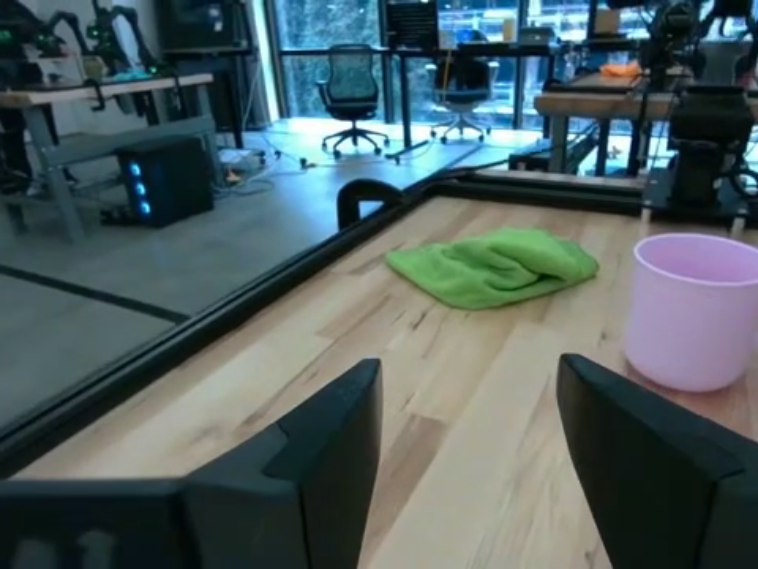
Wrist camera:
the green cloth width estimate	2.6 inches
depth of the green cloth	18.7 inches
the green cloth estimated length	6.7 inches
